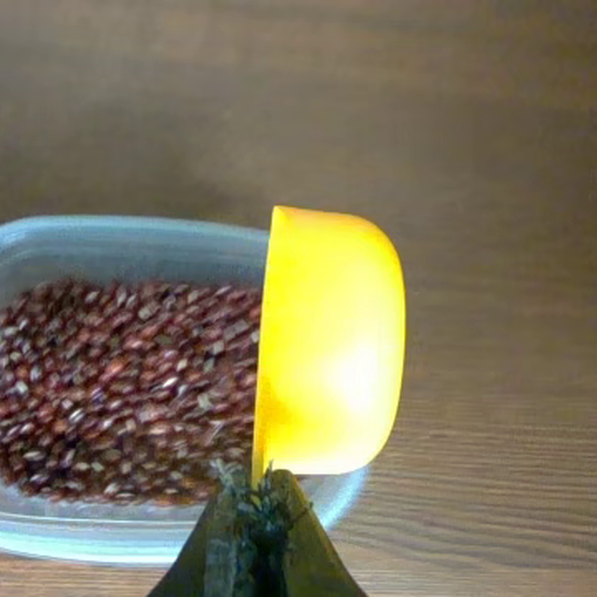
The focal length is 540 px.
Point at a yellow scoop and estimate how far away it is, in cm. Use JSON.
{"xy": [330, 329], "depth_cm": 10.6}
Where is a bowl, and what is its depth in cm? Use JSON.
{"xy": [92, 247], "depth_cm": 21.1}
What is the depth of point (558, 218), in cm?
32.4
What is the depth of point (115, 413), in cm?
21.8
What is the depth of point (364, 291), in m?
0.109
